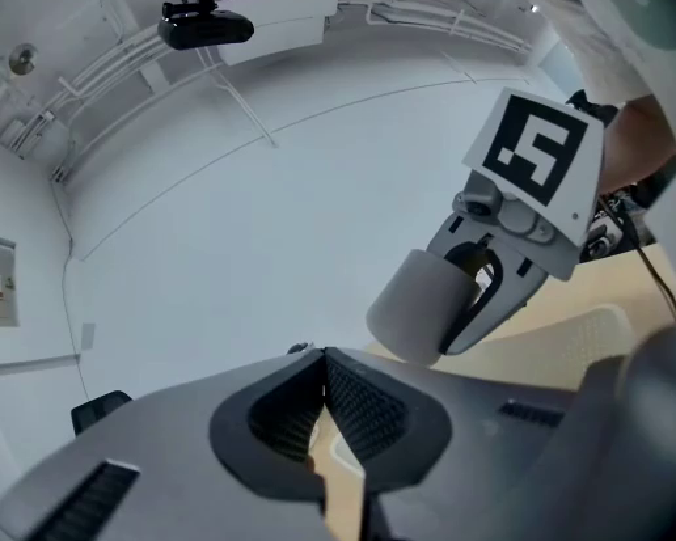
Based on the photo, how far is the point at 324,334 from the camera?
0.939 meters

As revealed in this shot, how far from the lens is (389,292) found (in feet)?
0.633

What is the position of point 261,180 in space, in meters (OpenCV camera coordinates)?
(-0.420, -0.500, 0.974)

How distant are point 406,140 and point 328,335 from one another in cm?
131.4

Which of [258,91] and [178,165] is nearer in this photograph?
[178,165]

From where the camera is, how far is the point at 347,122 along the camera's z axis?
1106mm

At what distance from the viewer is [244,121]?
3.272 ft

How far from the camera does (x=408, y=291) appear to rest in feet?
0.579

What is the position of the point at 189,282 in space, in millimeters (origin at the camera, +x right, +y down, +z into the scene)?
(-756, 74, 855)

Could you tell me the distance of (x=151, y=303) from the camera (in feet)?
2.630

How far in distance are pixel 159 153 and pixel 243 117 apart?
63.4 cm

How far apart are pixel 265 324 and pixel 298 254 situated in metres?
0.375

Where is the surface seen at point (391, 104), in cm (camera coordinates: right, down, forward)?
(43.2, -124.0, 119.1)

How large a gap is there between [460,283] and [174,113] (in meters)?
1.917

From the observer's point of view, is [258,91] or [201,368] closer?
[201,368]

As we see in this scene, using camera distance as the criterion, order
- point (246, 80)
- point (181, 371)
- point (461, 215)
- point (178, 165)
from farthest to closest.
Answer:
point (246, 80)
point (178, 165)
point (181, 371)
point (461, 215)

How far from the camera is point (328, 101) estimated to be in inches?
43.64

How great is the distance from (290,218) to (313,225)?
130 mm

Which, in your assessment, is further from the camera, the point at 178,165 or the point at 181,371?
the point at 178,165

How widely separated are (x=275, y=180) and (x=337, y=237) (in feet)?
1.549

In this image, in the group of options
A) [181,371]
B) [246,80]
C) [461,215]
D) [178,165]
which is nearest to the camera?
[461,215]

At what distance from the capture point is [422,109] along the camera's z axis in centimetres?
123.5

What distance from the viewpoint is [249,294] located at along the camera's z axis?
0.903 m
